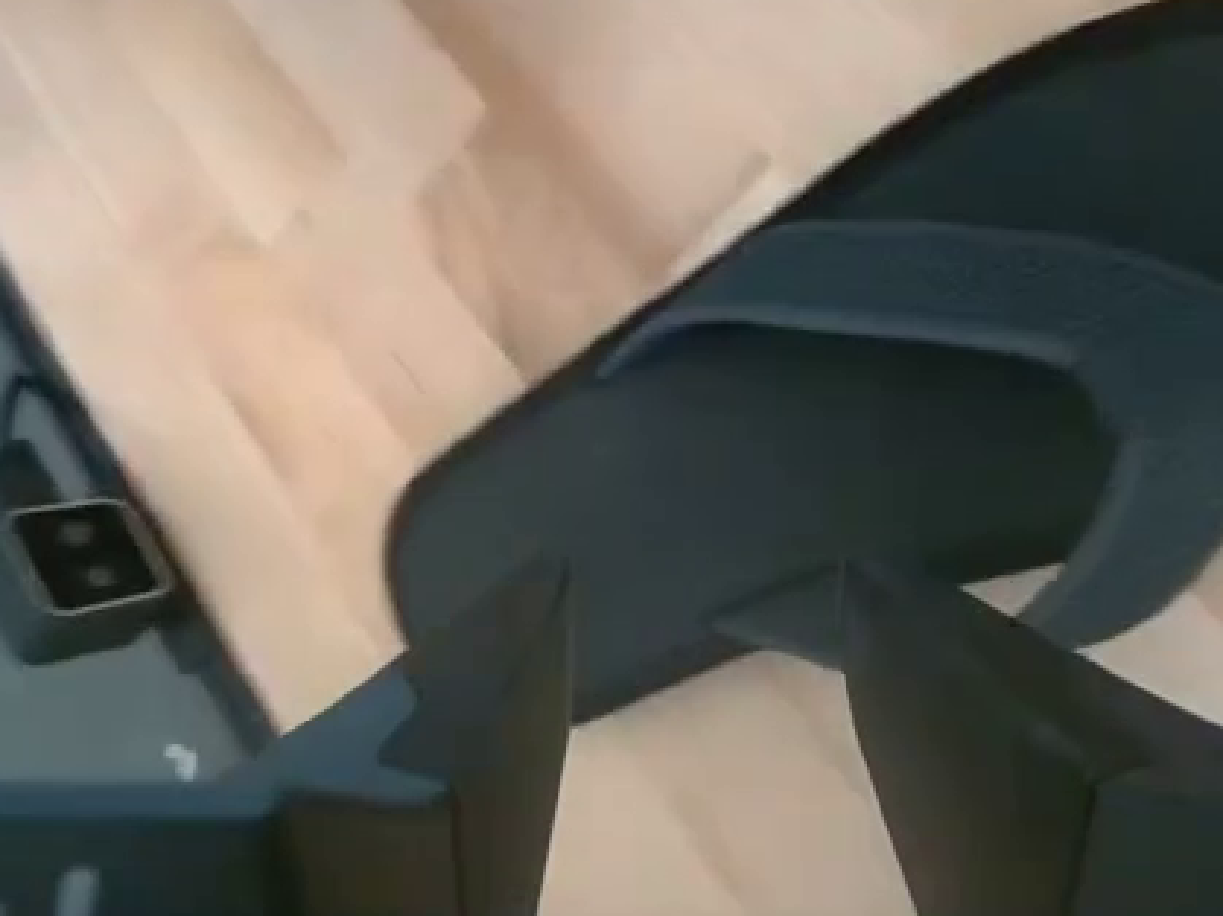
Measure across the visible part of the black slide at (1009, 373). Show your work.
Physical size: about 11.6 cm
Edge pixels: (875, 142), (1149, 613)
Apparent size = sqrt((1149 - 875)^2 + (613 - 142)^2) = 545 px
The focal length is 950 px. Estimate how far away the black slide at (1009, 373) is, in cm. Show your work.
Distance = focal length * physical size / apparent size = 950 * 11.6 / 545 = 20.2 cm
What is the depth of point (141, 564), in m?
0.322
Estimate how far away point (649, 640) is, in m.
0.237
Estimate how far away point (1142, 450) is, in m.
0.176
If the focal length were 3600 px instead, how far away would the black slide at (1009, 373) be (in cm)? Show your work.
Distance = focal length * physical size / apparent size = 3600 * 11.6 / 545 = 76.6 cm
